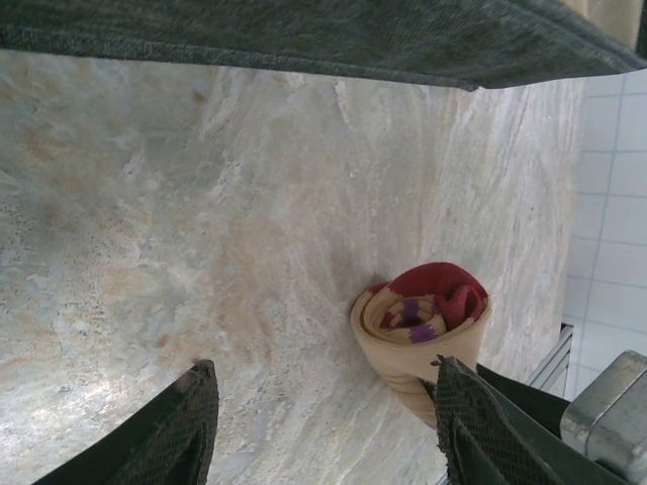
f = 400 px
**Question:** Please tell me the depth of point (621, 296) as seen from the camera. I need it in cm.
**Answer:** 59.7 centimetres

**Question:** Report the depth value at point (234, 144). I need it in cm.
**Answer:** 16.2 centimetres

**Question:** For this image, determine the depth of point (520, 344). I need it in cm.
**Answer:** 46.9 centimetres

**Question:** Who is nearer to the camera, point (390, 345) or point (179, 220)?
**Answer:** point (179, 220)

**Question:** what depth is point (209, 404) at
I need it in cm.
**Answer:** 8.8 centimetres

